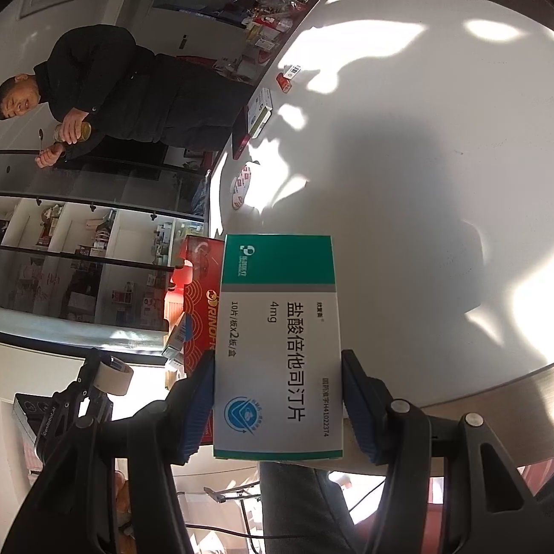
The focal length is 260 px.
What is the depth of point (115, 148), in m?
1.871
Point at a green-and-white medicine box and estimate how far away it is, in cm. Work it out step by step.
Position in the image: (280, 341)
Opposite edges: (214, 347), (340, 347)
Apparent span = 340 - 214 = 126 px
Real span ~ 5.9 cm
Distance = focal length * real span / apparent span = 260 * 5.9 / 126 = 12.2 cm
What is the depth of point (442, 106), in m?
0.124
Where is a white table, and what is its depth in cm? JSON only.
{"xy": [450, 171], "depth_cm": 12.5}
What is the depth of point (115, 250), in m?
1.595
